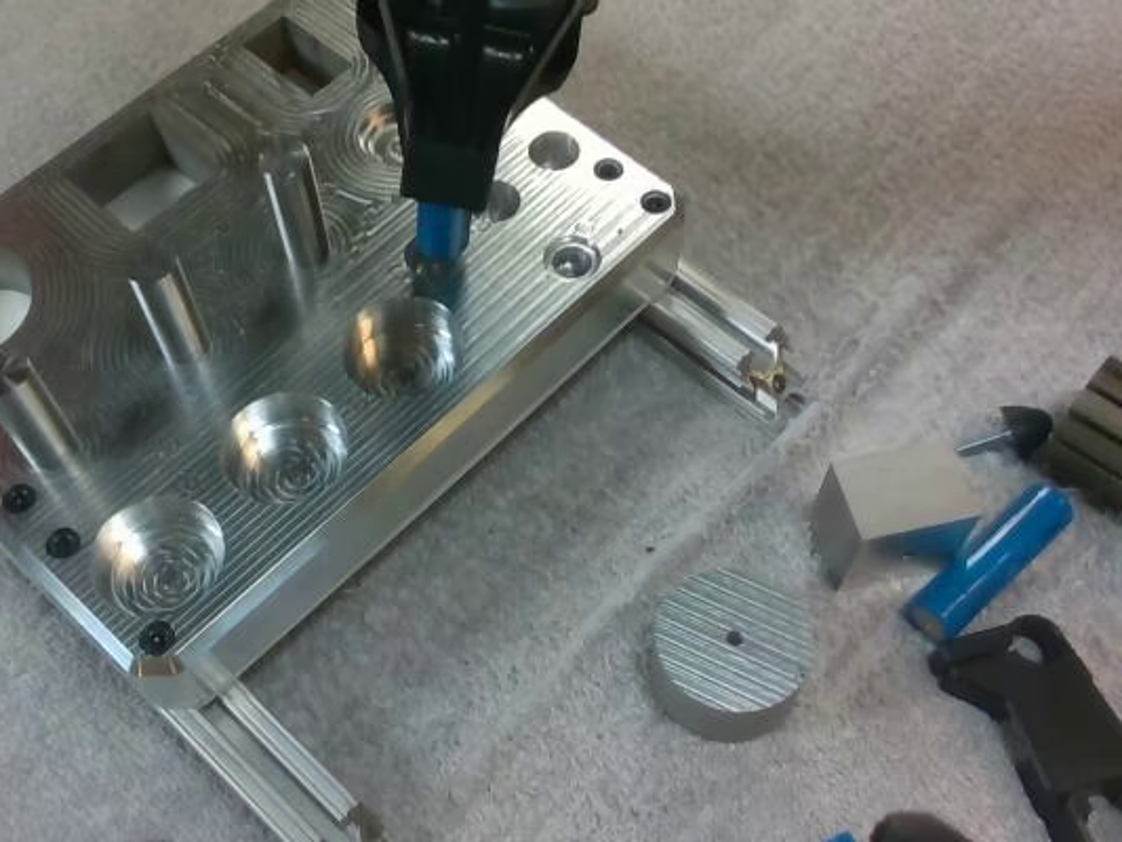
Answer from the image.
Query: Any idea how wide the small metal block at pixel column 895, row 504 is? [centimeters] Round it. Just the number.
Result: 3
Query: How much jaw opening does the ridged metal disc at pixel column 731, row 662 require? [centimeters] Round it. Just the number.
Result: 5
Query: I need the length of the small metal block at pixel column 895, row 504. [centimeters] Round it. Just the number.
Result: 5
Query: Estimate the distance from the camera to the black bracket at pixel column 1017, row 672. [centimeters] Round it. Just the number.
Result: 41
